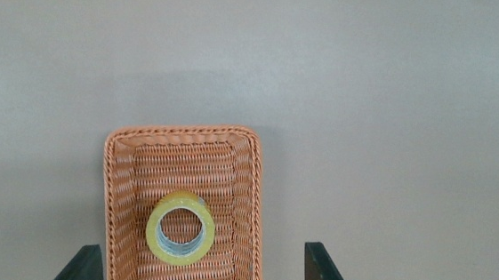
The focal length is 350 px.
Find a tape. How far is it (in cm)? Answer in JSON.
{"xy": [175, 253], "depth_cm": 56.2}
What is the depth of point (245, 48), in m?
0.598
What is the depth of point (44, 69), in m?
0.571
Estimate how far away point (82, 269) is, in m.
0.129
